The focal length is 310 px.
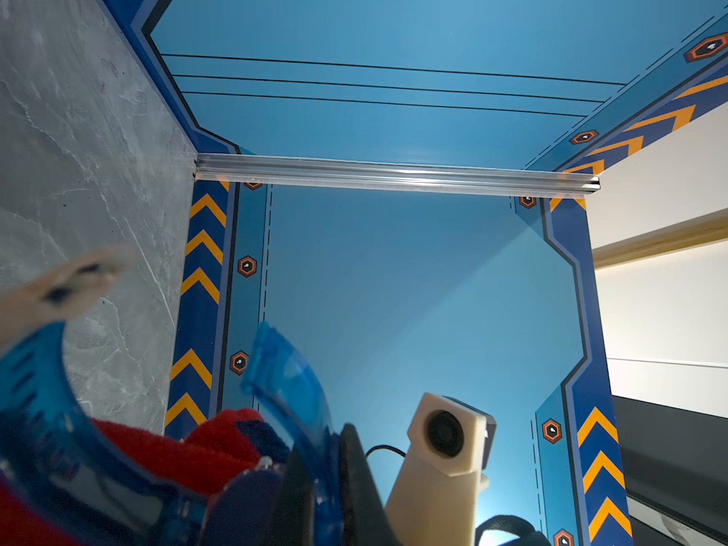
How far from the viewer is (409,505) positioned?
0.604 ft

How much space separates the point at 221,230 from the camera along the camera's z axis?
674 mm

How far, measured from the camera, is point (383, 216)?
2.442 feet

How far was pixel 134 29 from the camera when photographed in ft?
1.255

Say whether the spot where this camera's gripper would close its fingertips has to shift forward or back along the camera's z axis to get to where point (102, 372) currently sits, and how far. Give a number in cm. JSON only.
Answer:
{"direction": "forward", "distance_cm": 24.7}

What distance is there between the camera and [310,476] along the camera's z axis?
0.240ft

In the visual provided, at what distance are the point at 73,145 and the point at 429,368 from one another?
685 mm

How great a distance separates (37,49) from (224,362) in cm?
53.3

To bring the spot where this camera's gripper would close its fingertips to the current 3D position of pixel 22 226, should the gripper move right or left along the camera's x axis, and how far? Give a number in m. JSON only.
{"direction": "left", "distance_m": 0.287}

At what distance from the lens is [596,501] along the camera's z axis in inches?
27.90

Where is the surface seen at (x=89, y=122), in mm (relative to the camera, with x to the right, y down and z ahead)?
(-307, -158, 306)

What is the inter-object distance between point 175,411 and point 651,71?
99.2 cm

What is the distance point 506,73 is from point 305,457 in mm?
587

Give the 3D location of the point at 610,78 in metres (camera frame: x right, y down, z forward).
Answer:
(0.381, -0.286, 0.523)

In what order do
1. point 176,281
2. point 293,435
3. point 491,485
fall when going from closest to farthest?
point 293,435, point 176,281, point 491,485

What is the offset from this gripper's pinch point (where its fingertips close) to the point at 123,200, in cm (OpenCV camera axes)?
(-30.9, -14.0, 27.6)

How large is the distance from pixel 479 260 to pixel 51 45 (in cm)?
78.0

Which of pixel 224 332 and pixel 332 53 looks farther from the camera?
pixel 224 332

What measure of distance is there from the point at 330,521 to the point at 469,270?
2.381ft

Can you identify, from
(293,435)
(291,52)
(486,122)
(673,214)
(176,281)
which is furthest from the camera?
(673,214)

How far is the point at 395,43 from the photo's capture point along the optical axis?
0.440 metres

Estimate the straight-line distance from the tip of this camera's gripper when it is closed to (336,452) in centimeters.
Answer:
1.1

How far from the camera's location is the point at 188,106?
1.733 ft

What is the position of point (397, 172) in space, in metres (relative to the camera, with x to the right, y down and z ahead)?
(0.075, -0.227, 0.743)

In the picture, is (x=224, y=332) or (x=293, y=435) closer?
(x=293, y=435)

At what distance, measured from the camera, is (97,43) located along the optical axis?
0.311 meters

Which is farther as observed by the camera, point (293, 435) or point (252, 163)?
point (252, 163)
